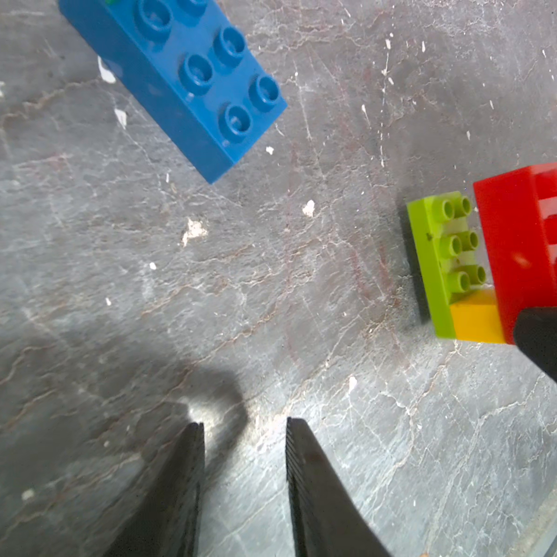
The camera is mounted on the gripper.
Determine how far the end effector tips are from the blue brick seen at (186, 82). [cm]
10.0 cm
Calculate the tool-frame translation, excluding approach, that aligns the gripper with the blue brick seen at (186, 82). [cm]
1.6 cm to the left, then 9.2 cm up
